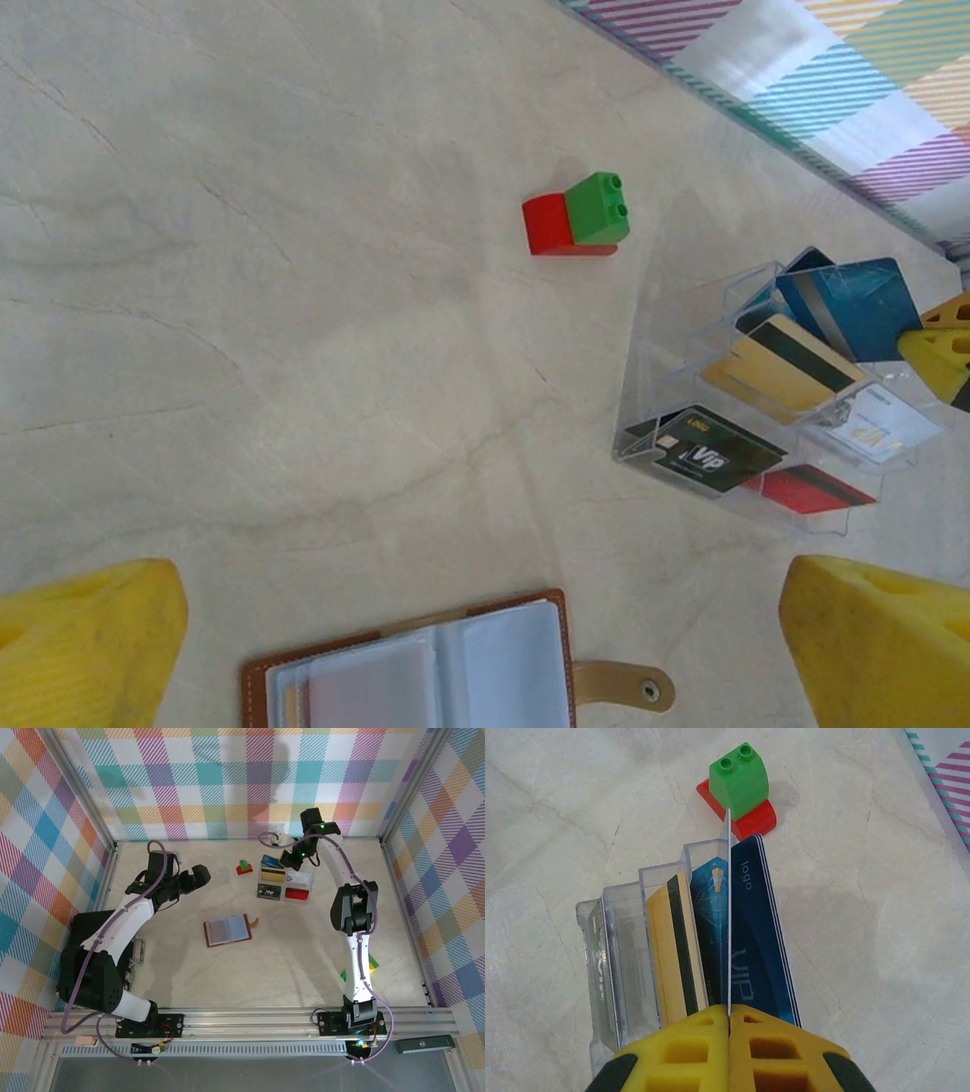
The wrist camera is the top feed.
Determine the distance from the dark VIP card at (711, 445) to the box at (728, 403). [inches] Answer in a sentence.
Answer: As the crow flies, the dark VIP card at (711, 445) to the box at (728, 403) is 1.1 in.
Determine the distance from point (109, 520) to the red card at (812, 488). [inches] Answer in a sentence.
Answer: As the crow flies, point (109, 520) to the red card at (812, 488) is 15.7 in.
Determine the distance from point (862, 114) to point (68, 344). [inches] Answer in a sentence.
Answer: As the crow flies, point (862, 114) to point (68, 344) is 23.9 in.
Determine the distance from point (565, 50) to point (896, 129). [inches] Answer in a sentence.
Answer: As the crow flies, point (565, 50) to point (896, 129) is 13.6 in.
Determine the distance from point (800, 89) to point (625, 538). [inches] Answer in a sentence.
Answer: As the crow flies, point (800, 89) to point (625, 538) is 15.9 in.
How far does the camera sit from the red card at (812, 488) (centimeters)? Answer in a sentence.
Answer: In this image, the depth of the red card at (812, 488) is roughly 39.1 cm.
